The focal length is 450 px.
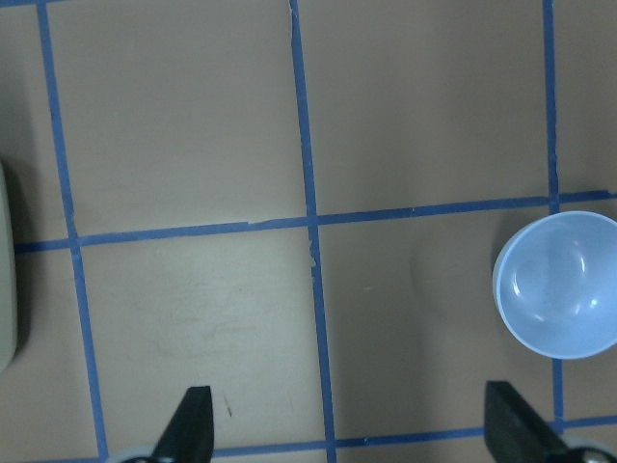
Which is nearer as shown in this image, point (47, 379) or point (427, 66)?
point (427, 66)

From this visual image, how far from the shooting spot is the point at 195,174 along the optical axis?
0.443 metres

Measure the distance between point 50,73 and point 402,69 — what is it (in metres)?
0.335

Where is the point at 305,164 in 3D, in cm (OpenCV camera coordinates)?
(-1.1, -6.5, 44.1)

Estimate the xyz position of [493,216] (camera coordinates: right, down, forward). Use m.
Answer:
(0.176, -0.014, 0.451)

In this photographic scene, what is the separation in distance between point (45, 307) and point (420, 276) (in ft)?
1.268

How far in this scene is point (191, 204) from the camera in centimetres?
44.7

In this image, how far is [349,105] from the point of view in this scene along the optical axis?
0.433 m

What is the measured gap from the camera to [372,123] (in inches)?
17.16

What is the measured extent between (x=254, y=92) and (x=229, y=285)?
0.193 m

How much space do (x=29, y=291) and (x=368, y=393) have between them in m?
0.366

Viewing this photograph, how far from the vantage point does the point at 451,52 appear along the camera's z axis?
0.425 metres

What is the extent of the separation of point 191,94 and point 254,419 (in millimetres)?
339

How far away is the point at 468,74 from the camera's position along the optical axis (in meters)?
0.429

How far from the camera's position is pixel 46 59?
42.6cm

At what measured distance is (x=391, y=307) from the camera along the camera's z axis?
1.521ft

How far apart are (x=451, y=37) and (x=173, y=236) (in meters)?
0.331

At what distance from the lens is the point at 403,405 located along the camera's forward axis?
0.479 m

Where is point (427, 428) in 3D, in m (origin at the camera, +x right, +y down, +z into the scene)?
(0.119, 0.212, 0.482)

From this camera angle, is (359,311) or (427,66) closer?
(427,66)
